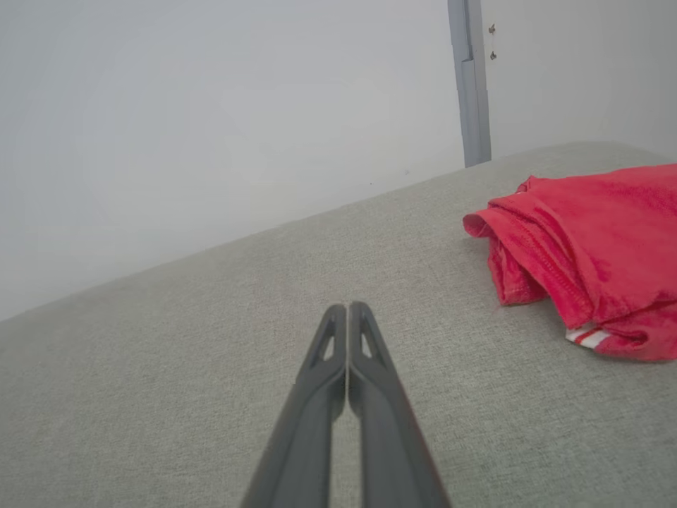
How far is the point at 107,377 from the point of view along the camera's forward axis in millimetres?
303

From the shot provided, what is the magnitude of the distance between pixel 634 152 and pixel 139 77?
26.21 inches

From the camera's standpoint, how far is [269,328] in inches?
11.29

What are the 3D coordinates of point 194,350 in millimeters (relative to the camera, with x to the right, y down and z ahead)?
(-122, 82, 294)

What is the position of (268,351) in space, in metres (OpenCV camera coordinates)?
(-0.054, 0.074, 0.267)

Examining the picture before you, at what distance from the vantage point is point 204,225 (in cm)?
65.3

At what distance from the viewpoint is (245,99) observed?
55.9cm

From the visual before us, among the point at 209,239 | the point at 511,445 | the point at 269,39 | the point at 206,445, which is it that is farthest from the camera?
the point at 209,239

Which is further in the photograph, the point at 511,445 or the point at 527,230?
the point at 527,230

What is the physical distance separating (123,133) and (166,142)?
66 mm

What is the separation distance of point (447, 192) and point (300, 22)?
1.144 feet

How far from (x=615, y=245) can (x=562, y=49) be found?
0.542m

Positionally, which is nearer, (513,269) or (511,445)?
(511,445)

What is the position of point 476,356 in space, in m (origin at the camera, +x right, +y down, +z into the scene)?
(0.084, 0.063, 0.213)

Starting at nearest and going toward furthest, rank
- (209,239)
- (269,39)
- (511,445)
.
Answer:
(511,445) < (269,39) < (209,239)

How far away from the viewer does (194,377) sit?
26.7 centimetres

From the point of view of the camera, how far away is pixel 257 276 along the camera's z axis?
364 mm

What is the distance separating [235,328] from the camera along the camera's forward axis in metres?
0.301

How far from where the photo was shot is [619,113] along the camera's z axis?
627mm

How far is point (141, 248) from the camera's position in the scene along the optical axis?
65.9 cm

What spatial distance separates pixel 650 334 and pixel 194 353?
307 millimetres

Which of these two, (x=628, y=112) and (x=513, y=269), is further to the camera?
(x=628, y=112)
